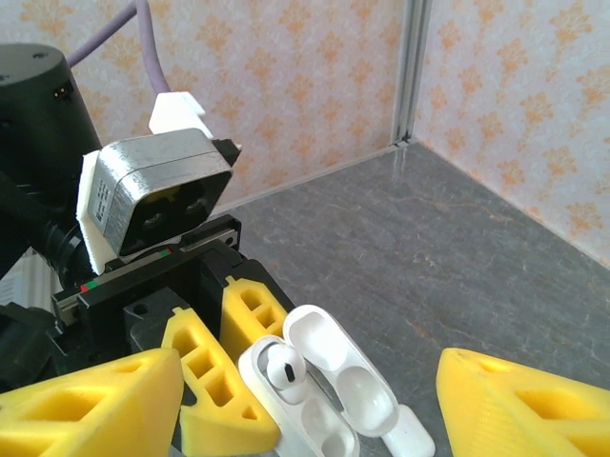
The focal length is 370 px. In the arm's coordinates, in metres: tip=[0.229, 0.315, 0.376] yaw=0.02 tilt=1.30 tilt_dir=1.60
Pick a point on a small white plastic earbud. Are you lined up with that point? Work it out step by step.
Small white plastic earbud: pixel (287, 368)
Where the gripper would land if it went straight down: (319, 450)
Offset right in the image ~ -0.011 m
Offset up in the image ~ 0.022 m
Image right, in the arm's axes = (cos(yaw), sin(yaw)) = (cos(0.02), sin(0.02)) = (1.000, 0.020)
Image up, in the arm's axes = (-sin(yaw), cos(yaw)) = (-0.020, 1.000)
Move = offset right * image right + offset up * image up = -0.011 * (1.000, 0.020) + 0.022 * (-0.020, 1.000) = (-0.011, 0.022) m
Goal = tip + move = (0.229, 0.315) + (-0.011, 0.022) = (0.218, 0.337) m
Distance to move = sqrt((-0.011)**2 + 0.022**2) = 0.025 m
Lined up (within 0.02 m)? 0.025 >= 0.02, so no
